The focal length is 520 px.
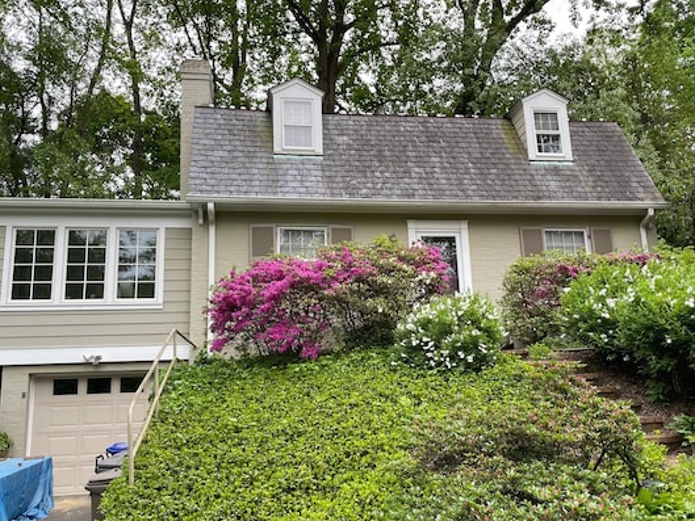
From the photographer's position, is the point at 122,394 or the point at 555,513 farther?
the point at 122,394

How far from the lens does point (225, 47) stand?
787 inches

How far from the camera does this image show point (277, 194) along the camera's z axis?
952cm

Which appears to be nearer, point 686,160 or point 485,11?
point 686,160

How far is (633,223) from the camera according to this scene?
34.6 ft

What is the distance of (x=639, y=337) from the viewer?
5.36 m

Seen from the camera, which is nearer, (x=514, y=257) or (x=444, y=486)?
(x=444, y=486)

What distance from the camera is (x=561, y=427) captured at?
10.3 feet

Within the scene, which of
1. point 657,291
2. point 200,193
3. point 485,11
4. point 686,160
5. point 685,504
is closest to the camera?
point 685,504

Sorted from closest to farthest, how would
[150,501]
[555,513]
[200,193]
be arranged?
[555,513]
[150,501]
[200,193]

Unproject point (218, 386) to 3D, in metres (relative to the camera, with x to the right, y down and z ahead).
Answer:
(-1.68, 1.65, 6.73)

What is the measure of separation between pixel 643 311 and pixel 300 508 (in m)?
3.91

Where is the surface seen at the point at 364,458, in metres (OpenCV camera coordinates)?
(0.14, 1.66, 4.27)

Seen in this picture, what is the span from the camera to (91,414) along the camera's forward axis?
9.18 meters

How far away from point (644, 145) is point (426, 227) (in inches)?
340

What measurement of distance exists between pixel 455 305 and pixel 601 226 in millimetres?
5404

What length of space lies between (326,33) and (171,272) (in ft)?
42.4

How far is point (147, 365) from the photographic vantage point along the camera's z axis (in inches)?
358

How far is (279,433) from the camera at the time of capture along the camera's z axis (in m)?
5.07

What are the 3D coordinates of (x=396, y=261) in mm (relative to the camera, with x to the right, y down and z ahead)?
(709, 24, 7525)

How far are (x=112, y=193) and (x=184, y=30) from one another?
7.44 meters

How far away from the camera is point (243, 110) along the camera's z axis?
441 inches

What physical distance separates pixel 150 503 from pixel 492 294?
728 cm
